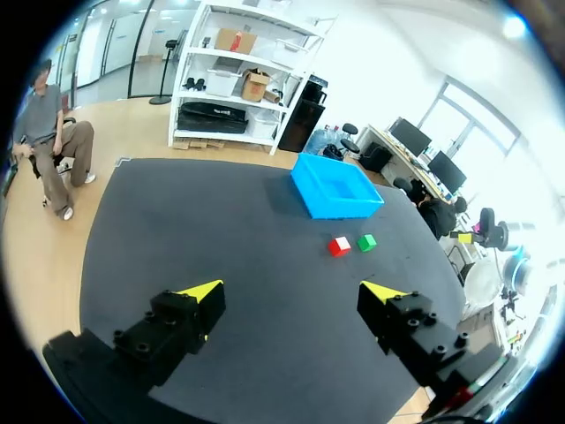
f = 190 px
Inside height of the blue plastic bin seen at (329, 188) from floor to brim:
0.066 m
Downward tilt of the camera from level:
41 degrees
